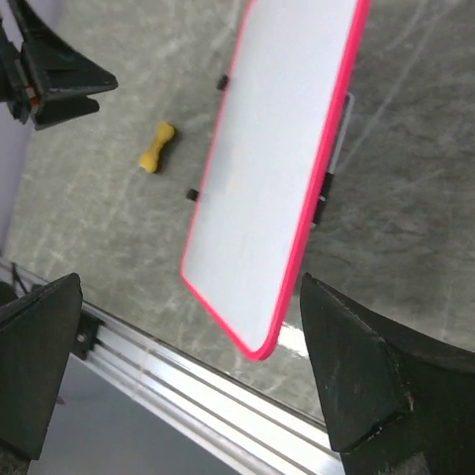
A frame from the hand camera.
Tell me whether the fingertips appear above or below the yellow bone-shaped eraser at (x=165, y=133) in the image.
below

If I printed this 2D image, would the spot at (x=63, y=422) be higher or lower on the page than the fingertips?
lower

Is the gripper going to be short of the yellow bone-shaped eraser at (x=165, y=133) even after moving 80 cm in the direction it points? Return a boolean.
false

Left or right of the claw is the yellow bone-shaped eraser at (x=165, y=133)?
left

